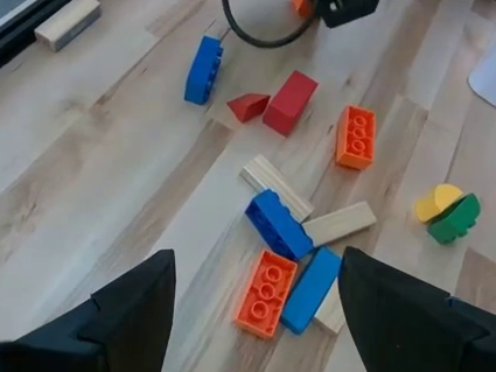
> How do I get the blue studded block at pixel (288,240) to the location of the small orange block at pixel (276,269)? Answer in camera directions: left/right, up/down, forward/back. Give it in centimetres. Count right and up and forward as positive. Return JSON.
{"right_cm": -1.1, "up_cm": -2.5, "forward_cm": 0.0}
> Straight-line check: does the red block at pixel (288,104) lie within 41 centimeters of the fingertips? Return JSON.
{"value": true}
